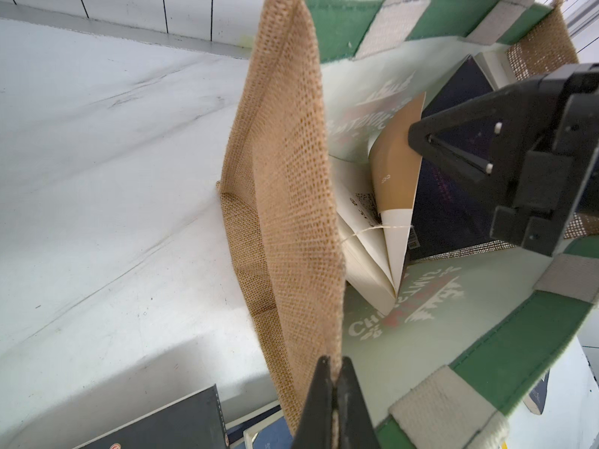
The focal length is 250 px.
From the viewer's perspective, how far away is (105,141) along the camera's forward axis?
0.913 feet

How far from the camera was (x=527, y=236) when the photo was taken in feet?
0.36

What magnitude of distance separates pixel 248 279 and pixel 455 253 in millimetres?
203

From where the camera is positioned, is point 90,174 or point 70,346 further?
point 90,174

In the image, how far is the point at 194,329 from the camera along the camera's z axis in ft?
0.84

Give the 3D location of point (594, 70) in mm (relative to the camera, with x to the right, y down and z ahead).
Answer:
(136, -67, 100)

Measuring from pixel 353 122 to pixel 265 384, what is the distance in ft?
0.82

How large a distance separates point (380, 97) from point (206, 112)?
0.22 m

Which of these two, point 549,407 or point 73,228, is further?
point 549,407

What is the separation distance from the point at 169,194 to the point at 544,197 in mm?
303

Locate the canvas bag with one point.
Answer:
(293, 195)

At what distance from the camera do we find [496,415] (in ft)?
0.26

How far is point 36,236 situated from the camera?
24.0 cm

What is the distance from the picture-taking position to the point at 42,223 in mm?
244

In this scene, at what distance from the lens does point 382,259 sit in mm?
197

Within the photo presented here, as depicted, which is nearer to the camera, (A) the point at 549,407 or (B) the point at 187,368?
(B) the point at 187,368

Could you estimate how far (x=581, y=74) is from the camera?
99 mm

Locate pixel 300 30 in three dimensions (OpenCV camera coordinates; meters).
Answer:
(0.001, -0.056, 0.079)
